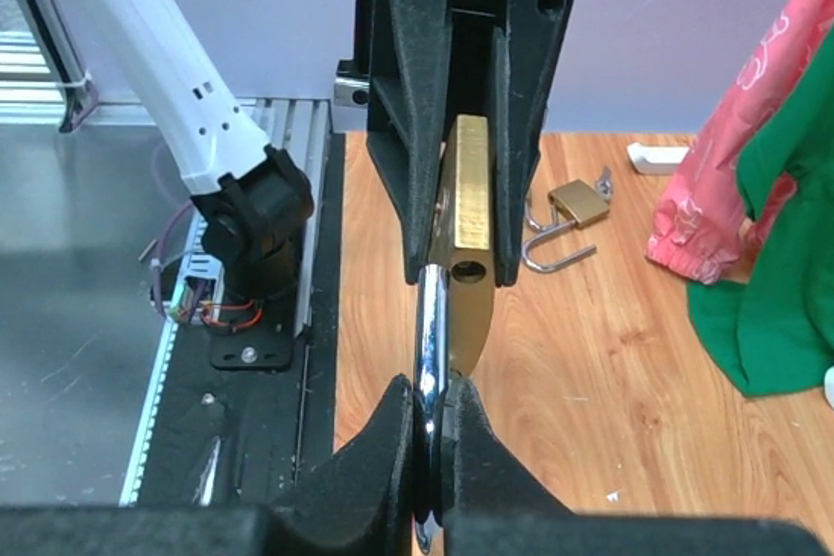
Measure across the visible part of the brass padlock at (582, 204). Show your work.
Real size ≈ 6.0 cm
Edge pixels: (560, 186), (600, 219)
Apparent size = sqrt((600 - 560)^2 + (219 - 186)^2) = 52 px
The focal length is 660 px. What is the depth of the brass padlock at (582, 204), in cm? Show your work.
Depth = focal length * real size / apparent size = 660 * 6.0 / 52 = 76.2 cm
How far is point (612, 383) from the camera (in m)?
0.597
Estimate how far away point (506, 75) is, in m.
0.185
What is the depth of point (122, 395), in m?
0.548
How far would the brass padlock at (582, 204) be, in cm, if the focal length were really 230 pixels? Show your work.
Depth = focal length * real size / apparent size = 230 * 6.0 / 52 = 26.5 cm
